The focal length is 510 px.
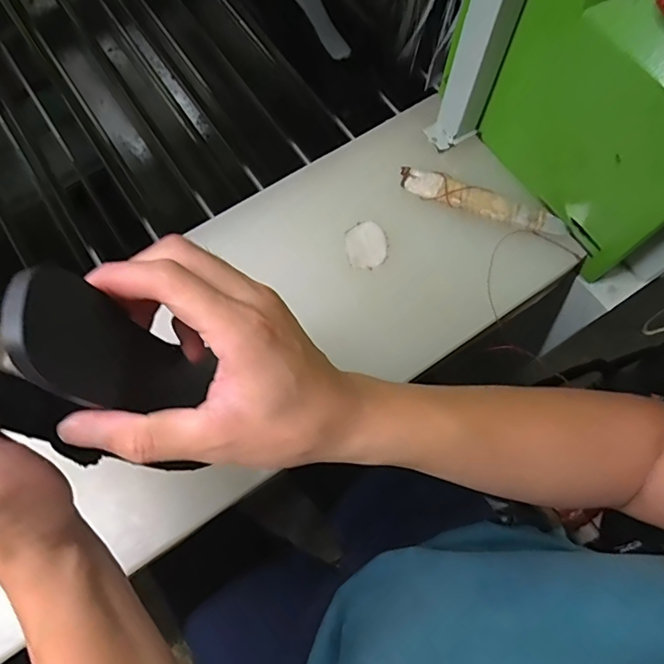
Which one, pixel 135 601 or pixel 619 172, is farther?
pixel 619 172

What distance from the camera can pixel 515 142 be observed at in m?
0.484

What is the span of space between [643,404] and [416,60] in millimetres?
428

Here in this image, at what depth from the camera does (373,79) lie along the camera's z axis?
2.028ft

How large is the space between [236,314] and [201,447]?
2.60 inches

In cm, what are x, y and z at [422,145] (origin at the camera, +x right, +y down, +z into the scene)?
(9.4, -19.3, 52.5)

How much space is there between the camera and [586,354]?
1202mm

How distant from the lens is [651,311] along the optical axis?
1.050 metres

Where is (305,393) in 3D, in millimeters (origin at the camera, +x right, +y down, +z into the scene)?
(-14, 31, 255)

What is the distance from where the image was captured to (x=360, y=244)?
19.07 inches

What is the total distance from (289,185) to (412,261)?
17.8 cm

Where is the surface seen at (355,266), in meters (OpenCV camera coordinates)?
(0.023, -0.063, 0.483)

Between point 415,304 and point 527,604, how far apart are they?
268 mm

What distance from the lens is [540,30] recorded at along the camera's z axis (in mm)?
398

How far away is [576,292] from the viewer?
531 millimetres

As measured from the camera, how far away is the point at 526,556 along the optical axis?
32.3cm

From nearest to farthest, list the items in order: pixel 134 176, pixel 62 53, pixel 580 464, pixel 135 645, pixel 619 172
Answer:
pixel 135 645 → pixel 580 464 → pixel 619 172 → pixel 134 176 → pixel 62 53

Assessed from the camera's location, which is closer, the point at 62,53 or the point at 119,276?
the point at 119,276

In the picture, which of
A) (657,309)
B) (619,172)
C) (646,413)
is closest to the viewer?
(646,413)

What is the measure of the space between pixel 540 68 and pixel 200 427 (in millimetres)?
394

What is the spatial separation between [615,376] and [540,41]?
0.570 m

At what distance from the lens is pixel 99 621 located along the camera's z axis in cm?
25.6
